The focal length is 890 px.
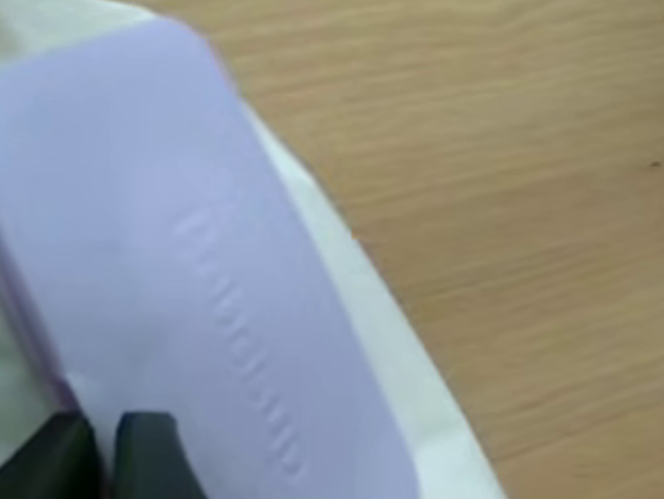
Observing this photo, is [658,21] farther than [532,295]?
Yes

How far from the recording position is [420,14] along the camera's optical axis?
29.8cm

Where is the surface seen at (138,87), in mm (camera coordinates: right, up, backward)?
(-30, 25, -134)

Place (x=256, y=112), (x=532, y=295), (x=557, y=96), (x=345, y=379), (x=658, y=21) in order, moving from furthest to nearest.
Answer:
1. (x=658, y=21)
2. (x=557, y=96)
3. (x=532, y=295)
4. (x=256, y=112)
5. (x=345, y=379)

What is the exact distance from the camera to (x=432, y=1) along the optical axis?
0.301m

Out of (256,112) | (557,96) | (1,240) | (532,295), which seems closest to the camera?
(1,240)

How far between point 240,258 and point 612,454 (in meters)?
0.185

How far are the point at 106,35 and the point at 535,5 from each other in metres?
0.221

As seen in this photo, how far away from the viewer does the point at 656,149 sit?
0.327 m

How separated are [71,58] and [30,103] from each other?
12mm

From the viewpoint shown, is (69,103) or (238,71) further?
(238,71)

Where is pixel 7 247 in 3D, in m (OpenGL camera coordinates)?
(-0.043, 0.000, -0.113)

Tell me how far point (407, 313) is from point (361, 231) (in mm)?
27

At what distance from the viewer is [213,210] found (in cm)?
13.6

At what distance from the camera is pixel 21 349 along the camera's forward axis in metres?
0.116

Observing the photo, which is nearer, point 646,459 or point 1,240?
point 1,240

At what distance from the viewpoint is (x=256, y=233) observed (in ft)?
0.469

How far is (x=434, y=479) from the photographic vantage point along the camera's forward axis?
0.182 m

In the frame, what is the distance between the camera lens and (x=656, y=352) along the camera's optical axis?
0.301m

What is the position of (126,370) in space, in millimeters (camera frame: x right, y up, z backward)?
(-28, -16, -119)

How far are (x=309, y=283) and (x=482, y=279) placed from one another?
0.450 feet

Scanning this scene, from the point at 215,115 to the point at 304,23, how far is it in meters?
0.141

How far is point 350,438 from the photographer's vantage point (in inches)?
6.07
